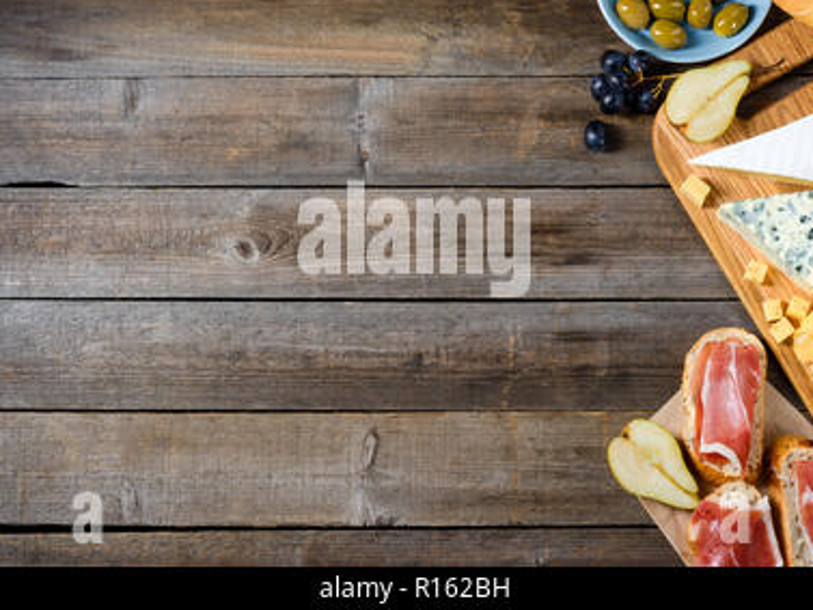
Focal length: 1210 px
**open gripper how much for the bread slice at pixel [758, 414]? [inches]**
Around 2.2 in across.

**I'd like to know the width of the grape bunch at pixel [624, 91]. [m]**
Something like 0.050 m.

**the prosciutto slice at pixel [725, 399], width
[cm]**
Roughly 4.3 cm.

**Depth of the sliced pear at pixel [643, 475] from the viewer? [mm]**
Around 841 mm.

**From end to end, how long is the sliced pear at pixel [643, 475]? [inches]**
Roughly 2.8 in at its longest.

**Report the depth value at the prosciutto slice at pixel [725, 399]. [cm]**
The camera is 82.6 cm from the prosciutto slice at pixel [725, 399].

